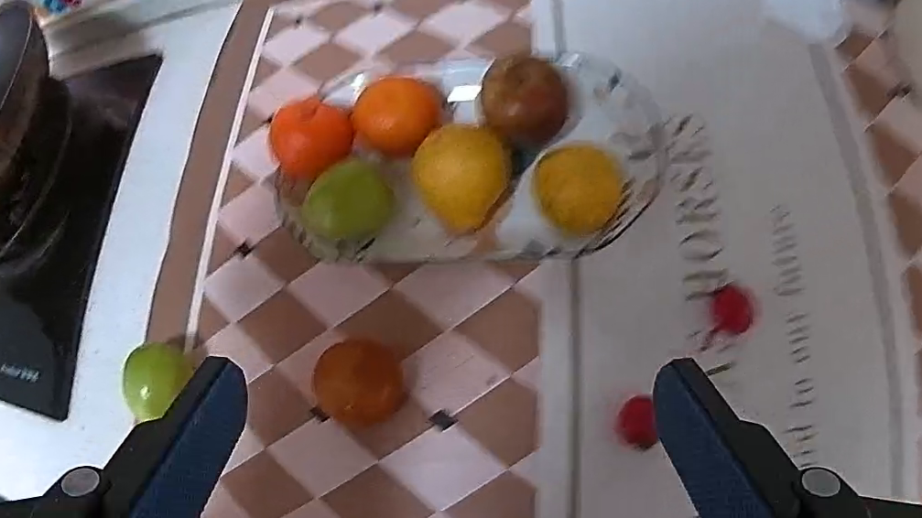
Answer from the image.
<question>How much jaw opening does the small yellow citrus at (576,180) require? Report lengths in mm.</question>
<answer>54 millimeters</answer>
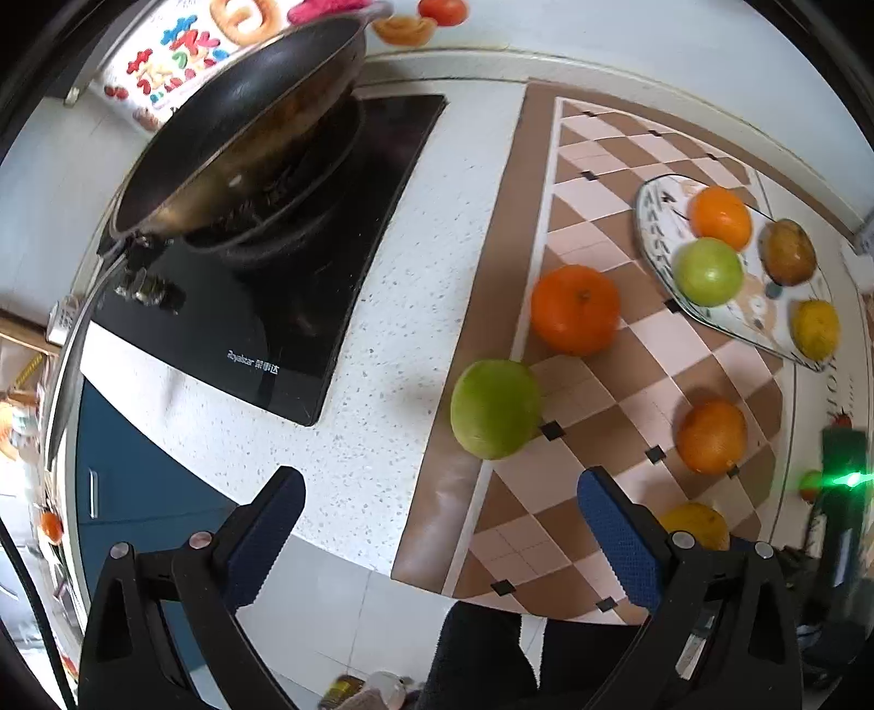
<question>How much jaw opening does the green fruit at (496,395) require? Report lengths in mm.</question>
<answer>53 millimeters</answer>
